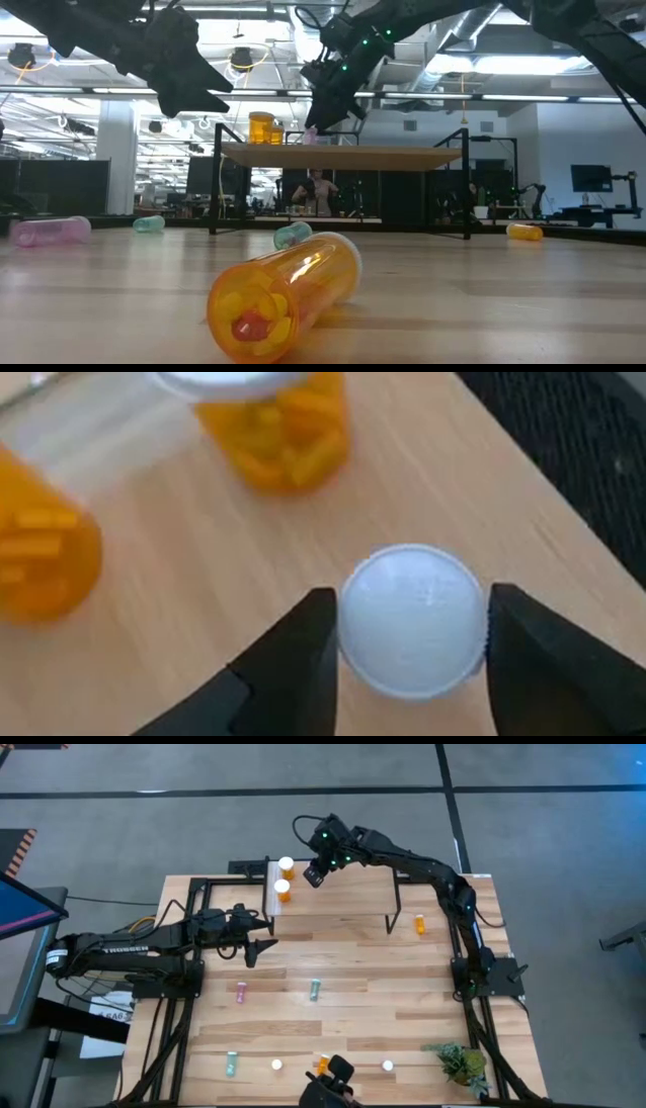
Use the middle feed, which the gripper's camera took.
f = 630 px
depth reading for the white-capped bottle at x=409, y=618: 10.6 centimetres
